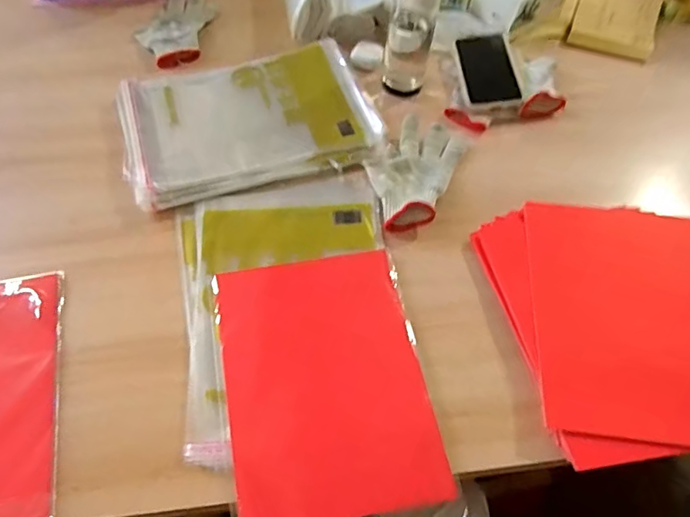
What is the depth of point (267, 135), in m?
0.69
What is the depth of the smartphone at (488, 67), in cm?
74.8
